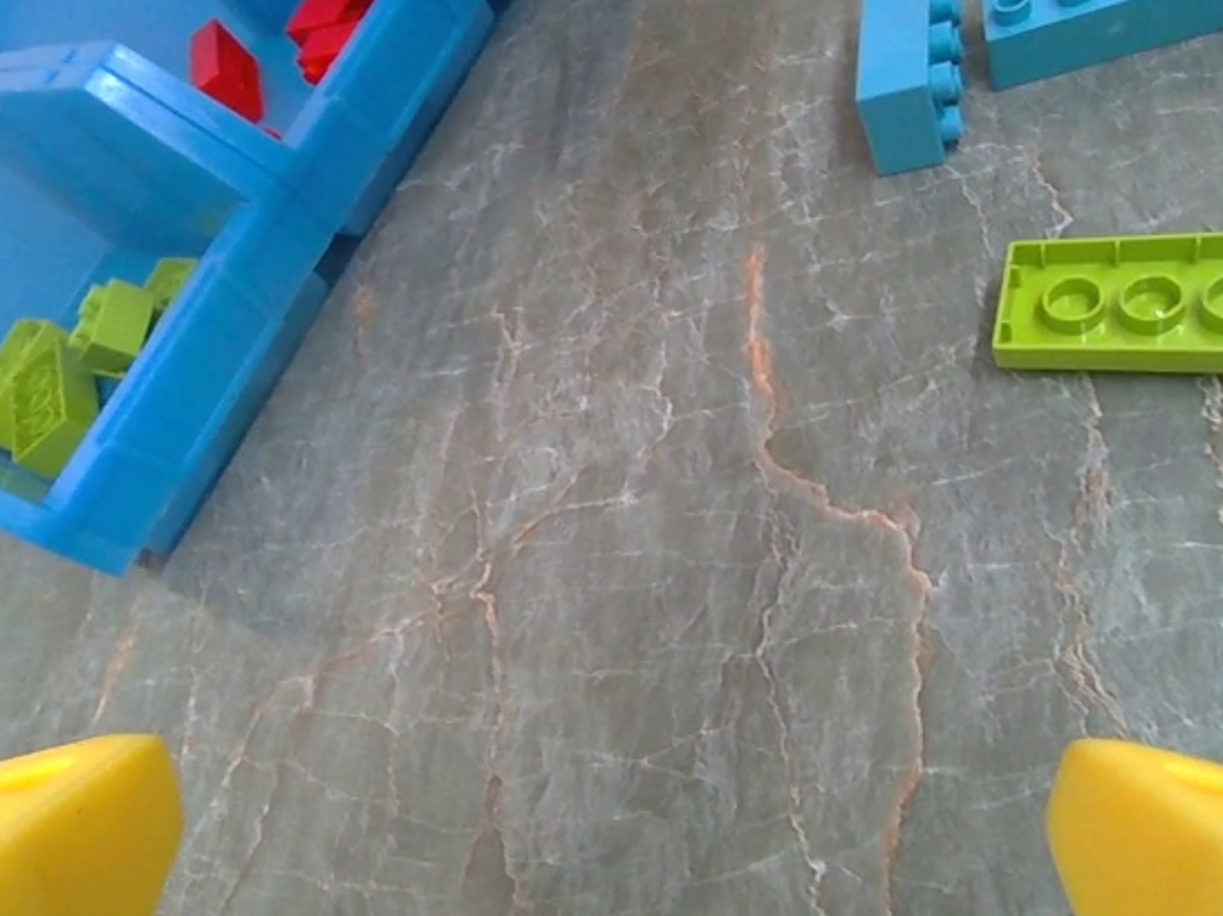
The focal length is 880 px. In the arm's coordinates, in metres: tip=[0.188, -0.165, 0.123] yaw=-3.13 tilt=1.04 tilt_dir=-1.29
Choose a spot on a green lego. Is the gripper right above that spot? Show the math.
Green lego: pixel (1177, 303)
Where the gripper would land: (858, 870)
Error right in the picture ≈ 0.091 m
Error up in the picture ≈ 0.114 m
Picture right, in the arm's axes = (cos(yaw), sin(yaw)) = (cos(-3.13), sin(-3.13)) = (-1.000, -0.012)
Picture up, in the arm's axes = (-sin(yaw), cos(yaw)) = (0.012, -1.000)
Move = error right × picture right + error up × picture up = 0.091 × (-1.000, -0.012) + 0.114 × (0.012, -1.000) = (-0.090, -0.115) m
New position = tip + move = (0.188, -0.165) + (-0.090, -0.115) = (0.098, -0.280) m
Distance to move = √((-0.090)² + (-0.115)²) = 0.146 m
Lined up (within 0.02 m)? 0.146 ≥ 0.02, so no
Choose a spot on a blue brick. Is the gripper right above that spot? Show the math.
Blue brick: pixel (908, 70)
Where the gripper would land: (858, 870)
Error right in the picture ≈ 0.049 m
Error up in the picture ≈ 0.191 m
Picture right, in the arm's axes = (cos(yaw), sin(yaw)) = (cos(-3.13), sin(-3.13)) = (-1.000, -0.012)
Picture up, in the arm's axes = (-sin(yaw), cos(yaw)) = (0.012, -1.000)
Move = error right × picture right + error up × picture up = 0.049 × (-1.000, -0.012) + 0.191 × (0.012, -1.000) = (-0.047, -0.192) m
New position = tip + move = (0.188, -0.165) + (-0.047, -0.192) = (0.141, -0.357) m
Distance to move = √((-0.047)² + (-0.192)²) = 0.198 m
Lined up (within 0.02 m)? 0.198 ≥ 0.02, so no
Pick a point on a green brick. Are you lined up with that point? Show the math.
Green brick: pixel (57, 395)
Where the gripper would land: (858, 870)
Error right in the picture ≈ -0.323 m
Error up in the picture ≈ 0.206 m
Picture right, in the arm's axes = (cos(yaw), sin(yaw)) = (cos(-3.13), sin(-3.13)) = (-1.000, -0.012)
Picture up, in the arm's axes = (-sin(yaw), cos(yaw)) = (0.012, -1.000)
Move = error right × picture right + error up × picture up = -0.323 × (-1.000, -0.012) + 0.206 × (0.012, -1.000) = (0.325, -0.202) m
New position = tip + move = (0.188, -0.165) + (0.325, -0.202) = (0.513, -0.367) m
Distance to move = √(0.325² + (-0.202)²) = 0.383 m
Lined up (within 0.02 m)? 0.383 ≥ 0.02, so no
